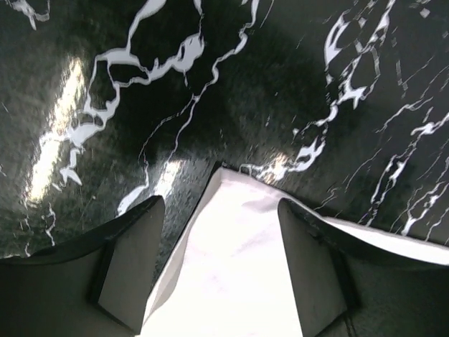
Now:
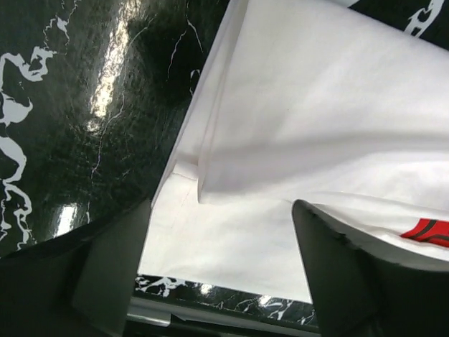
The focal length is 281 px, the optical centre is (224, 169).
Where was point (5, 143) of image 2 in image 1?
out of view
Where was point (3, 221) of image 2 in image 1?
out of view
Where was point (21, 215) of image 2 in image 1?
out of view
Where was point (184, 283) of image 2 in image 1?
out of view
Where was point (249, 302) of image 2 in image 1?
out of view
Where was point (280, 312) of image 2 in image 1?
out of view
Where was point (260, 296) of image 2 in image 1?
out of view
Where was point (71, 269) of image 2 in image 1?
on the gripper
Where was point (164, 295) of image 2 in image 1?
out of view
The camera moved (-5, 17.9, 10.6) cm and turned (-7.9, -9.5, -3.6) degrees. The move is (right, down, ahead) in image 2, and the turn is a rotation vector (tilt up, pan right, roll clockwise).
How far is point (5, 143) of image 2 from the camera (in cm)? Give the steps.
Same point in image 1: out of view, so can't triangulate
Depth ≈ 17.2 cm
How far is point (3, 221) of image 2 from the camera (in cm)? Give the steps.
Same point in image 1: out of view, so can't triangulate
Depth ≈ 20.5 cm
